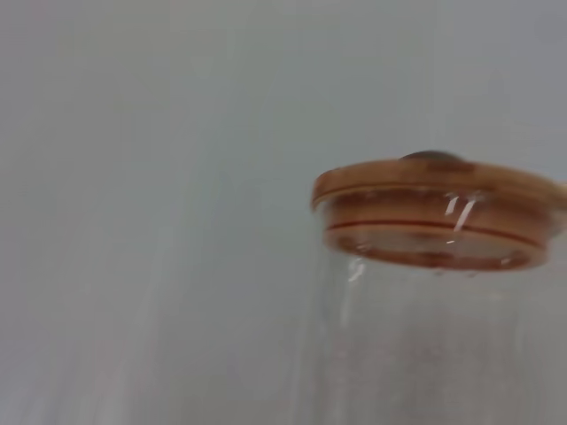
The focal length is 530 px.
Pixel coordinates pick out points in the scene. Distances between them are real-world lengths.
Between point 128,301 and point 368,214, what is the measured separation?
1.059 feet

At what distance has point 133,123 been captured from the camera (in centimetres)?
55.9

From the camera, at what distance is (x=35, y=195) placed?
55.3 centimetres

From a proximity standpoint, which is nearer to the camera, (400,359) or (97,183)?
(400,359)

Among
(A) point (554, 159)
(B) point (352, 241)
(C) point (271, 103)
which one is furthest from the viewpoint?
(C) point (271, 103)

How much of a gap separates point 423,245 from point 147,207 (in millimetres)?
312

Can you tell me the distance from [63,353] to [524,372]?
40.9 centimetres

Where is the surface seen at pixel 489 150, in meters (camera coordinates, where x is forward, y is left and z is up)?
(0.448, -0.166, 0.054)

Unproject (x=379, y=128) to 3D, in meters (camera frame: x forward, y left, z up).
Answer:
(0.498, -0.084, 0.080)

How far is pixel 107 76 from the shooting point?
1.868 feet

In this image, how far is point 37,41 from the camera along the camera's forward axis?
58.2 cm

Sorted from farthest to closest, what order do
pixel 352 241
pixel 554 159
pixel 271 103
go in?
pixel 271 103 → pixel 554 159 → pixel 352 241

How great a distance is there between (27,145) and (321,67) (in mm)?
314

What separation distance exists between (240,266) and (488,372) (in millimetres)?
234

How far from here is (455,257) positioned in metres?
0.358

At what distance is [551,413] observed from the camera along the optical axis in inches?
15.15

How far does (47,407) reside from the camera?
1.675 feet

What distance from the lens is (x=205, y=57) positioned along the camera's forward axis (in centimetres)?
56.5

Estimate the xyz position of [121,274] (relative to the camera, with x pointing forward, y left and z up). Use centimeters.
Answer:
(53.1, 16.5, -6.0)

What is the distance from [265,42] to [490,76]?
0.737 ft

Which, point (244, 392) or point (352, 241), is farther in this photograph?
point (244, 392)

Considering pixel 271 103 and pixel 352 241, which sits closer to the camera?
pixel 352 241

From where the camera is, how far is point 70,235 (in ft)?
1.781
